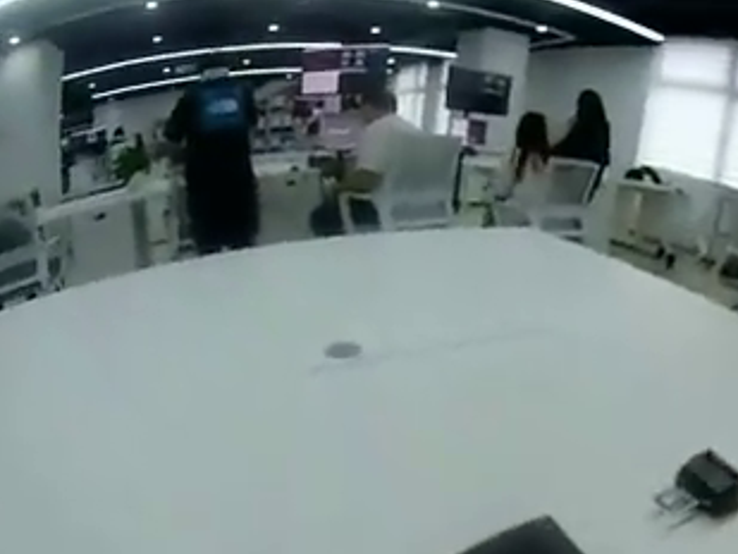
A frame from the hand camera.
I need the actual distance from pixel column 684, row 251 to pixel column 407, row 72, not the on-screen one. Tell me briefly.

About 4.14 m apart.

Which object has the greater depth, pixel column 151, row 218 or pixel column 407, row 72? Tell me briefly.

Pixel column 407, row 72, it's more distant.

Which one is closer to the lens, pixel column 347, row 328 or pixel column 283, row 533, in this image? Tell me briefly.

Pixel column 283, row 533 is in front.

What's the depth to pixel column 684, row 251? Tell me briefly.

Its depth is about 3.92 m.

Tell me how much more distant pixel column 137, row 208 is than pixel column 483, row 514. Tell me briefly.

2.26 m.

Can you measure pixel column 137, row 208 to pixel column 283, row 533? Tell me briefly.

Roughly 2.64 m in a straight line.

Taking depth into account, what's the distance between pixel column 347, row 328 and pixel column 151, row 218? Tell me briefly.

It comes to 2.32 m.

